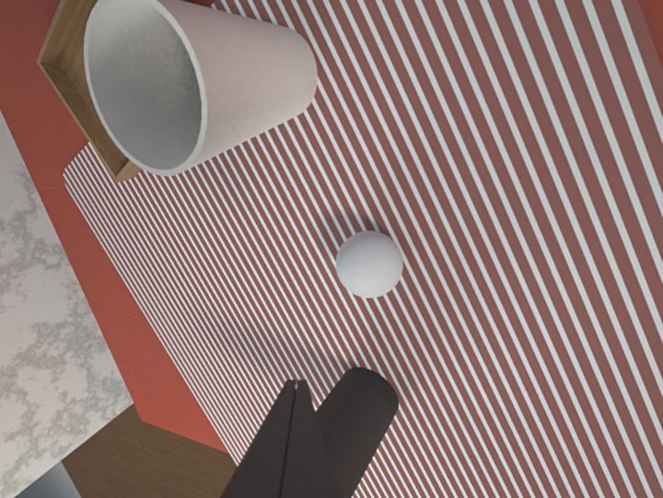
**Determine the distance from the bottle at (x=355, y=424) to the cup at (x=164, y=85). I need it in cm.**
24.7 cm

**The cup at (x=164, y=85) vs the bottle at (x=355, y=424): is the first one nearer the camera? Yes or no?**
yes

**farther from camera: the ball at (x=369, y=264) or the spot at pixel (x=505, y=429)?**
the spot at pixel (x=505, y=429)

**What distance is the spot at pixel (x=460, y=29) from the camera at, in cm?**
20.9 cm

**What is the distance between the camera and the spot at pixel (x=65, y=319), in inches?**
23.2 in

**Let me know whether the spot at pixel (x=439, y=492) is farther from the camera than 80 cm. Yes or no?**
no

